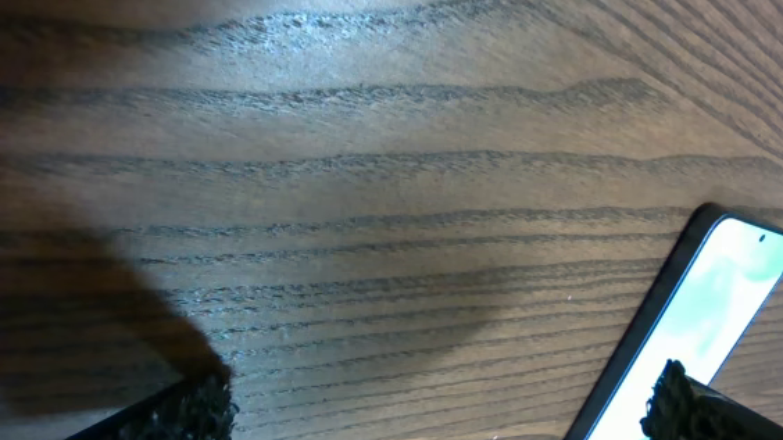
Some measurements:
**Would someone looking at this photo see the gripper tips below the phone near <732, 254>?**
Yes.

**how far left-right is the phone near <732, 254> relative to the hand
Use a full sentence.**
Taken left-right from the claw, the phone near <732, 254> is located 10.6 centimetres right.

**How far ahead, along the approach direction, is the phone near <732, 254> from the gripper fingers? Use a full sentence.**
The along-axis distance from the fingertips to the phone near <732, 254> works out to 7.3 centimetres.

